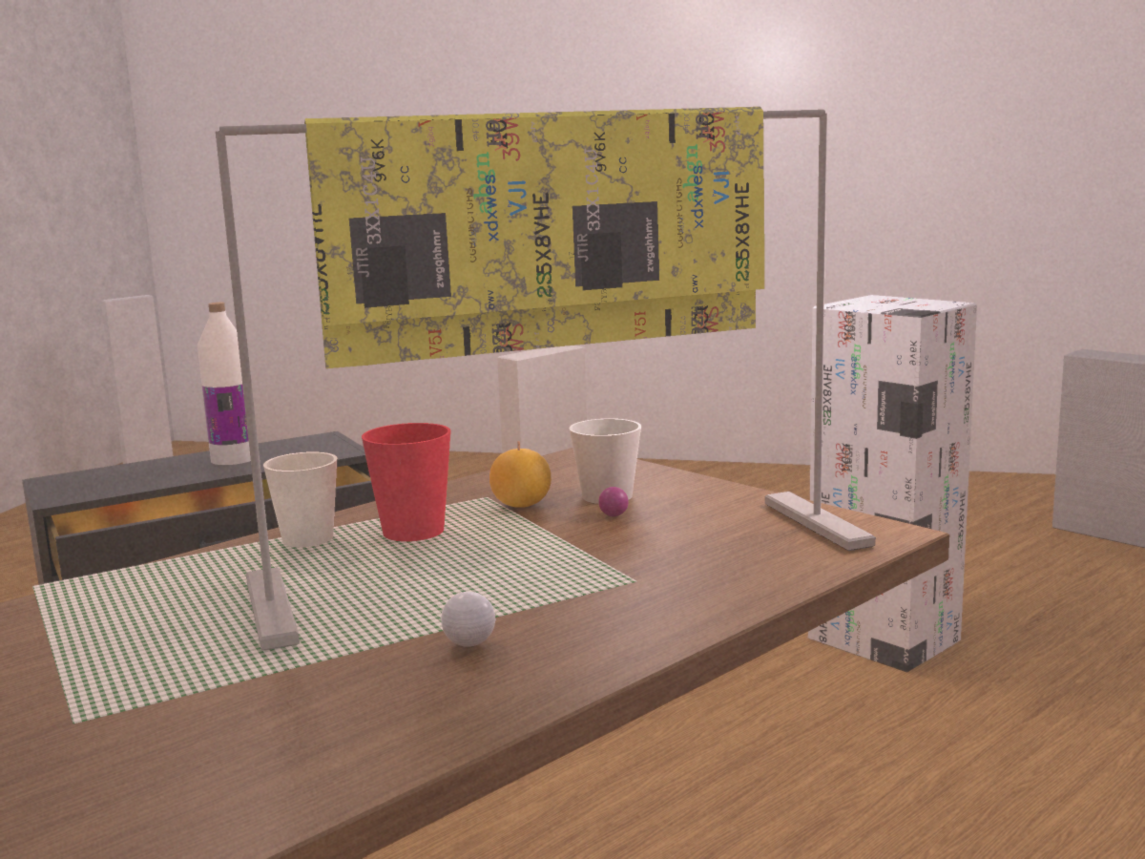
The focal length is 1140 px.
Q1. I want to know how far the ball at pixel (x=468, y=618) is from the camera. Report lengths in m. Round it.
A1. The ball at pixel (x=468, y=618) sits about 0.87 m away.

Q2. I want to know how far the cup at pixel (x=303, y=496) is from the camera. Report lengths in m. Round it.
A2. The cup at pixel (x=303, y=496) sits about 1.12 m away.

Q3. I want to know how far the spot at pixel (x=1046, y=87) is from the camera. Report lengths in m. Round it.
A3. The spot at pixel (x=1046, y=87) sits about 3.85 m away.

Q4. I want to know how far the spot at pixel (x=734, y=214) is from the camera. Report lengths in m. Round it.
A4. The spot at pixel (x=734, y=214) sits about 1.03 m away.

